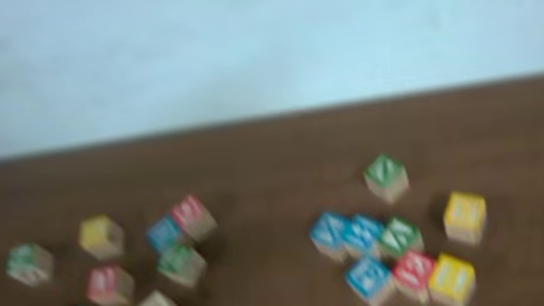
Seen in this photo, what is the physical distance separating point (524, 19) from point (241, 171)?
34.5 cm

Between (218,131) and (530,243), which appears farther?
(218,131)

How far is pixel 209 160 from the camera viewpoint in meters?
0.628

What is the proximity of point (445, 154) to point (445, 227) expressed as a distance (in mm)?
87

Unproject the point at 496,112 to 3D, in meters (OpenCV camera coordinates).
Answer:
(0.241, -0.044, 0.517)

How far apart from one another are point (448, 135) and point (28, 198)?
53.9cm

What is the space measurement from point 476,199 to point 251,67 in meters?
0.288

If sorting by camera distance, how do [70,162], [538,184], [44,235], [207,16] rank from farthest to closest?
[70,162] > [44,235] > [207,16] > [538,184]

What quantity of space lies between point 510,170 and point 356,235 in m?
0.169

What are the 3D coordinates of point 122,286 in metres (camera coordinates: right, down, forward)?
(-0.152, 0.139, 0.539)

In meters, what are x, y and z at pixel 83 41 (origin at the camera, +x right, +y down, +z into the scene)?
(-0.197, -0.118, 0.584)

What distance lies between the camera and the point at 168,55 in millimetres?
584

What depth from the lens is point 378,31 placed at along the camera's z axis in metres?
0.519

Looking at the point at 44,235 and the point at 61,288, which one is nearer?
the point at 61,288

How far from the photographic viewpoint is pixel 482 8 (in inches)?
18.88

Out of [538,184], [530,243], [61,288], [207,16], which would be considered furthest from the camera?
[61,288]

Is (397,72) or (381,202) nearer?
(381,202)

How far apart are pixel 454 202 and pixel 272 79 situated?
25.8 cm

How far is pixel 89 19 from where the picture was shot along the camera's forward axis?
558 millimetres

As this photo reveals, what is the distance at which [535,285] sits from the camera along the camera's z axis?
397 mm

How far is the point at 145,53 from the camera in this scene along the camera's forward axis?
586 mm

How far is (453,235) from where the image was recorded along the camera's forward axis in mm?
445

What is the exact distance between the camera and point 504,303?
1.306ft
